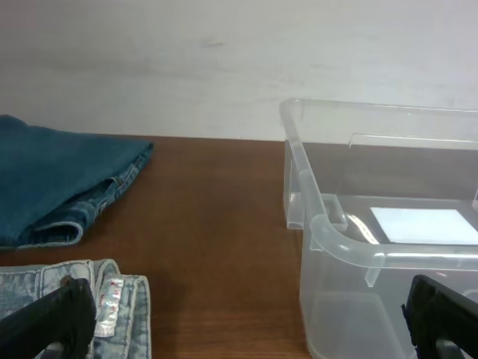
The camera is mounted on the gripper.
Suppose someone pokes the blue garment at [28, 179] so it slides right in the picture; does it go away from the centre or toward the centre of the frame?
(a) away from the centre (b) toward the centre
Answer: (b)
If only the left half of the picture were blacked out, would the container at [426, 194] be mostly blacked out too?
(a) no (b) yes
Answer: (a)
